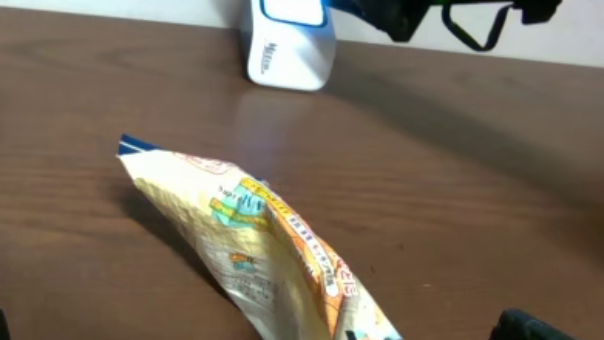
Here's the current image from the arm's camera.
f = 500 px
The distance from the camera to the surface at (278, 265) is 25.1 centimetres.
In camera coordinates, the surface at (295, 108) has a depth of 49.6 centimetres.
Of the surface at (563, 44) and the surface at (315, 65), the more distant from the viewpoint is the surface at (563, 44).
The z-distance from the camera to the surface at (74, 0) is 52.5 centimetres.
Of the pair the surface at (529, 116) and the surface at (451, 275), the one farther out is the surface at (529, 116).
